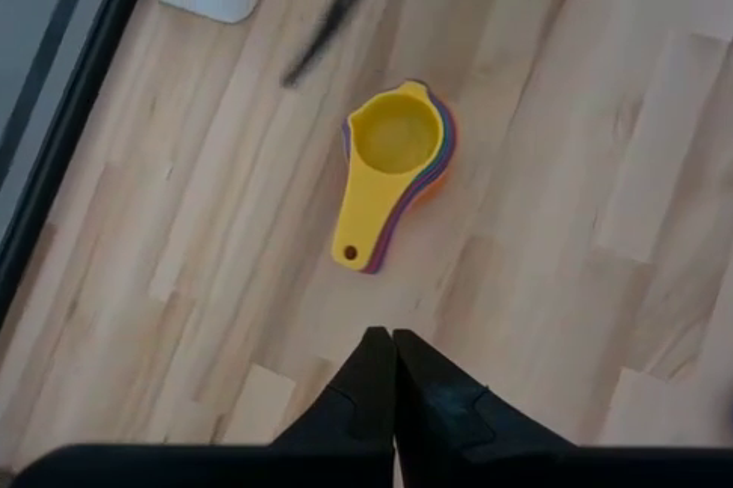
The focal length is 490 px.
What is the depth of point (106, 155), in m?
0.469
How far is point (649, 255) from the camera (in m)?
0.371
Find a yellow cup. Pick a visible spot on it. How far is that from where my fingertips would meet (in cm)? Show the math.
Where the fingertips would meet: at (400, 358), depth ≈ 11.0 cm
Yellow cup: at (400, 130), depth ≈ 35.9 cm
Forward = object depth - fingertip depth = 35.9 - 11.0 = 24.9 cm
Right of the fingertips ≈ 2.3 cm
Down from the fingertips ≈ -12.4 cm
Straight-line distance = √(forward² + right² + down²) = √(24.9² + 2.3² + (-12.4)²) = 27.9 cm
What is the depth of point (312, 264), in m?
0.419
